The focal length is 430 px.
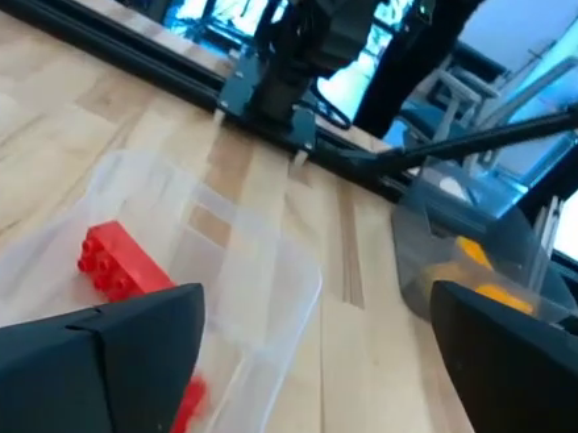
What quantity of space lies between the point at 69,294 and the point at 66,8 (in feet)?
1.305

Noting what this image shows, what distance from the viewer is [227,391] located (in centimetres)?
25.3

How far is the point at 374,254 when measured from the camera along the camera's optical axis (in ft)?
1.473

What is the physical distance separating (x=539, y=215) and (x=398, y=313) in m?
0.293

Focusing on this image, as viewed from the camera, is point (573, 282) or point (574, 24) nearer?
point (573, 282)

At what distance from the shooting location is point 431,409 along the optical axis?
324 millimetres

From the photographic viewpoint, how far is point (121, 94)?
1.448 feet

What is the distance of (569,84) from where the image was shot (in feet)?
7.677

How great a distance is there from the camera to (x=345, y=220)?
0.471 metres

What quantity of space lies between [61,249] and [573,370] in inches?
11.05

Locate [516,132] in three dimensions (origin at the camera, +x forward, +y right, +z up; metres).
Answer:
(0.504, 0.266, 0.098)

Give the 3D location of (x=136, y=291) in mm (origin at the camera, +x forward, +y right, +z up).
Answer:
(237, -86, -42)

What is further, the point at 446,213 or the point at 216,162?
the point at 446,213

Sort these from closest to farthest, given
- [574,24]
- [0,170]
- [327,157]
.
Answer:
[0,170] → [327,157] → [574,24]

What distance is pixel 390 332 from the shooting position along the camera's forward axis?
36.9cm

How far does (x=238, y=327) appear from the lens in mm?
294

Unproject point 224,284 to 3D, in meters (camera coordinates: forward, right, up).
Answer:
(0.316, -0.048, -0.051)

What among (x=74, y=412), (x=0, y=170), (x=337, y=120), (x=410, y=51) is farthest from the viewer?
(x=410, y=51)

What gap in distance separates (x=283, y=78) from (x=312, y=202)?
0.470 ft

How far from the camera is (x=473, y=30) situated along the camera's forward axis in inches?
158.66

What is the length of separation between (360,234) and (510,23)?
14.416ft

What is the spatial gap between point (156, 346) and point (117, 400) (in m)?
0.015

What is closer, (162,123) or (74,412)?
(74,412)
